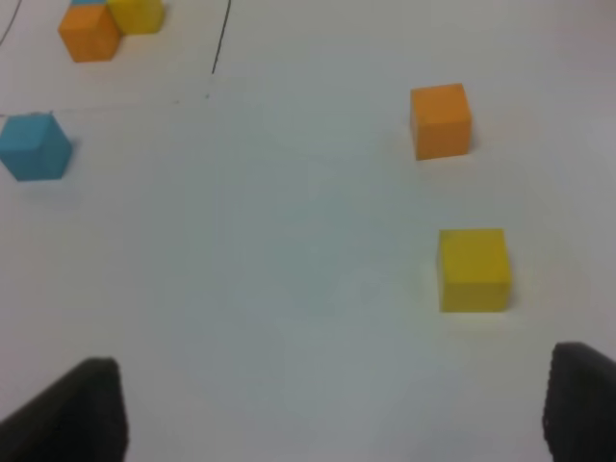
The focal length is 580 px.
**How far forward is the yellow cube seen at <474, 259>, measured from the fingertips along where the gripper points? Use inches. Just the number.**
8.3

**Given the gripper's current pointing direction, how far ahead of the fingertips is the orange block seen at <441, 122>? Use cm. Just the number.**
31.3

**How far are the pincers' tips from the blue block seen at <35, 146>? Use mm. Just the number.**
383

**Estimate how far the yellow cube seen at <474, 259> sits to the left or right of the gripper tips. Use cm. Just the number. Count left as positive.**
-10.0

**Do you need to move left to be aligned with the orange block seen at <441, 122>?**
No

